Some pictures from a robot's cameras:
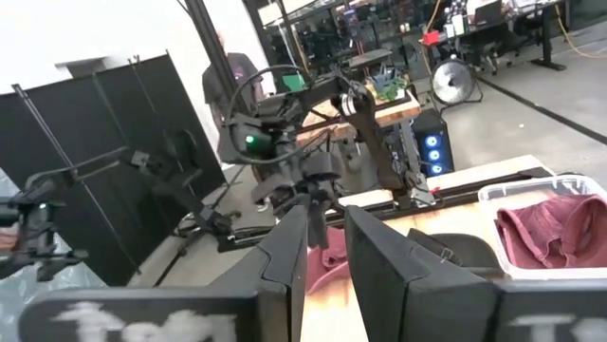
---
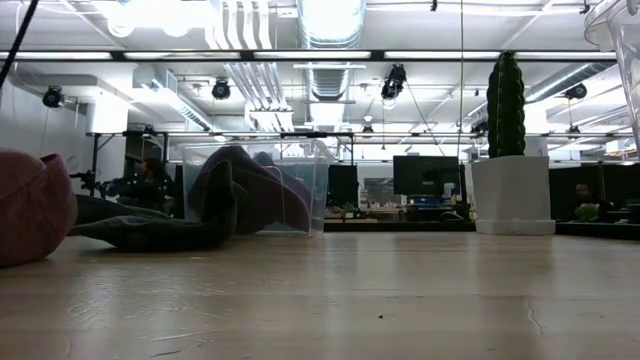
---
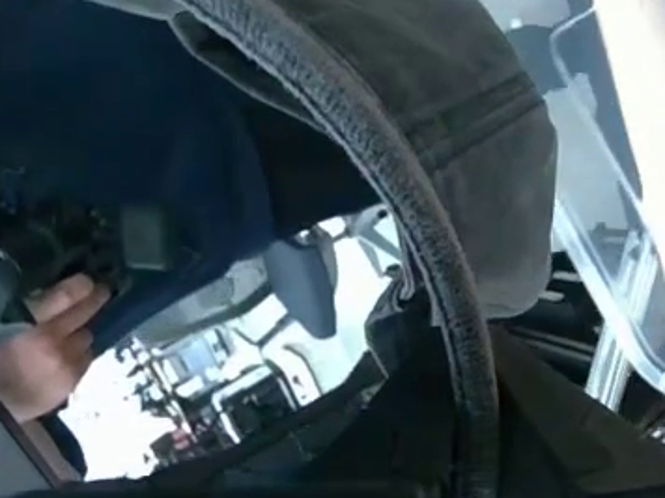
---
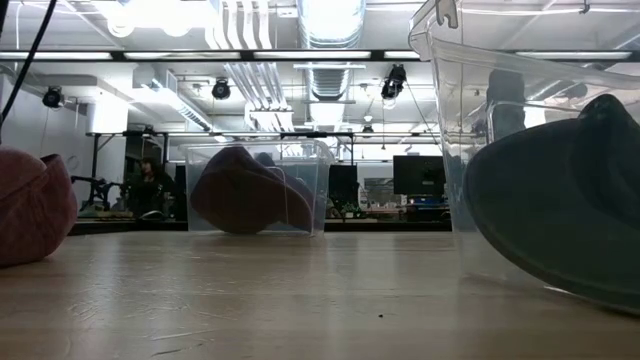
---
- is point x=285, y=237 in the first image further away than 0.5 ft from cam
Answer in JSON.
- {"result": false}
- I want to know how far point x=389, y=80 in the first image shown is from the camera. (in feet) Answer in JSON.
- {"result_ft": 6.9}
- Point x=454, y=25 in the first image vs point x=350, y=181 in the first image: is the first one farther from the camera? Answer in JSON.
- {"result": true}
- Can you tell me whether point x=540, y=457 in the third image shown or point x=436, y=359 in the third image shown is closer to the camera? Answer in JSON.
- {"result": "point x=540, y=457 in the third image shown"}
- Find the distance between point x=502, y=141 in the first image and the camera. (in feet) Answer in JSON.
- {"result_ft": 9.1}
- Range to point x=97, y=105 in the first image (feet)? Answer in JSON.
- {"result_ft": 8.7}
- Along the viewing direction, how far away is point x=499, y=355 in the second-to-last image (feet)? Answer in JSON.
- {"result_ft": 0.3}
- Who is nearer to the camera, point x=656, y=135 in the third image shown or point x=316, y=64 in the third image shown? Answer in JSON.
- {"result": "point x=316, y=64 in the third image shown"}
